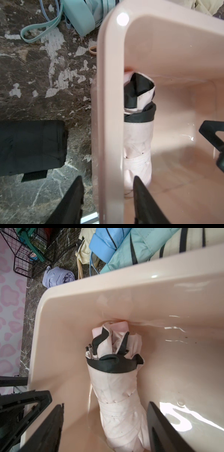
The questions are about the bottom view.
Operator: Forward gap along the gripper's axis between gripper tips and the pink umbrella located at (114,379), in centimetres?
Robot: Approximately 5.3 cm
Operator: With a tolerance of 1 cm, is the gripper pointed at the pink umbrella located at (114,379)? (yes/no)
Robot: No
